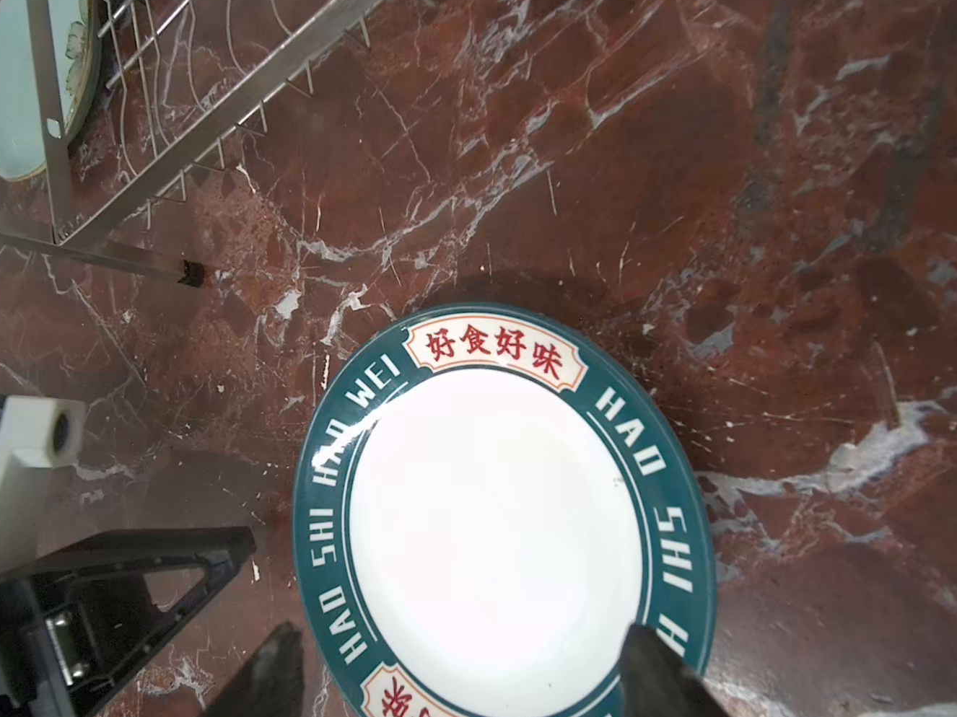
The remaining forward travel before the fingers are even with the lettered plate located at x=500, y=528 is 114 millimeters.
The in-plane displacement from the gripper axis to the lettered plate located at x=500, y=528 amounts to 24 millimeters to the right and 82 millimeters down.
